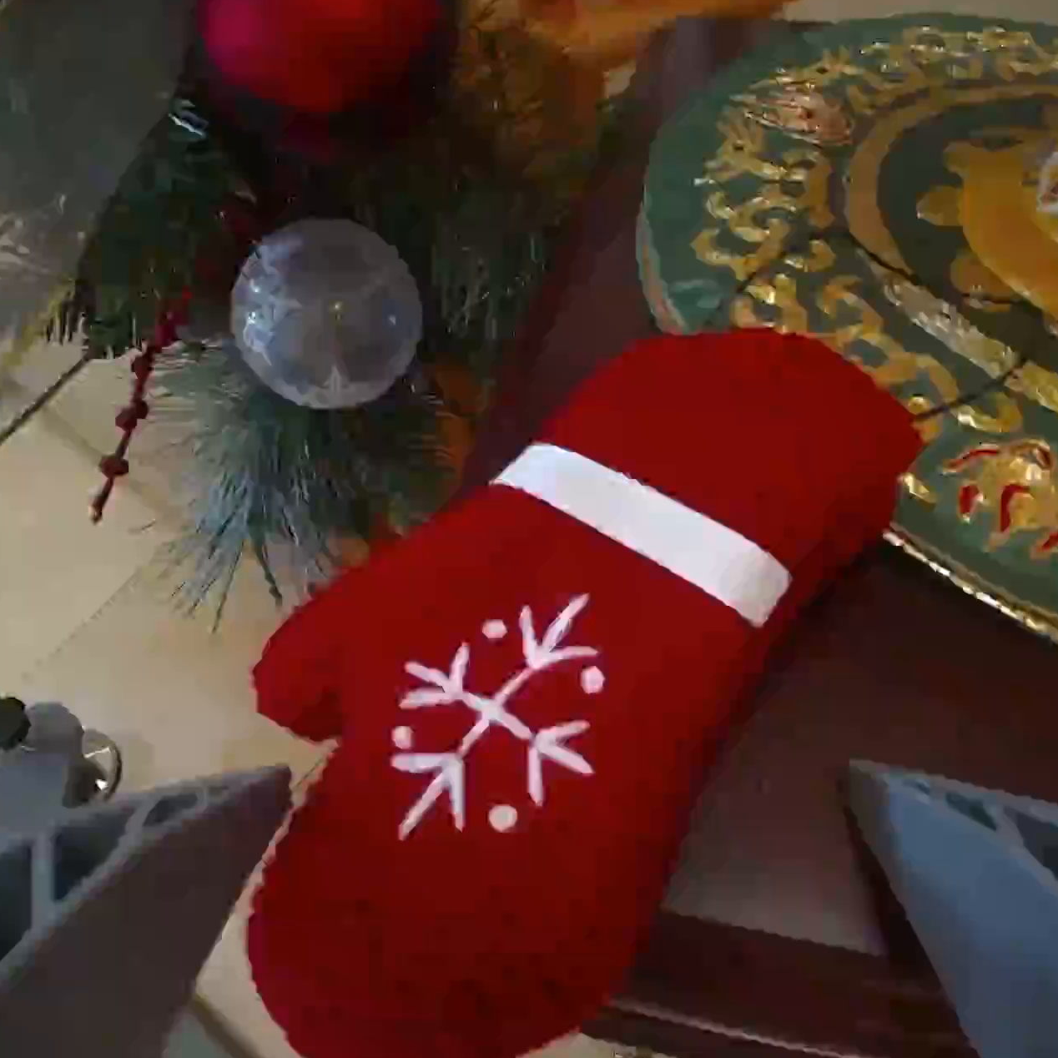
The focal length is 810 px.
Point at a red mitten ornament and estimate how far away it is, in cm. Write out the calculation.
Pixel: (526, 683)
Edges: (303, 1054), (724, 334)
Size in the image = √((724 − 303)² + (1054 − 334)²) = 834 px
Physical size ≈ 12.3 cm
Distance = focal length × physical size ÷ size in the image = 810 × 12.3 ÷ 834 = 11.9 cm
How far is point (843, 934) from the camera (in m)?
0.108
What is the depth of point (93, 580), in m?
1.054
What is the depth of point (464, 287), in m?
0.312
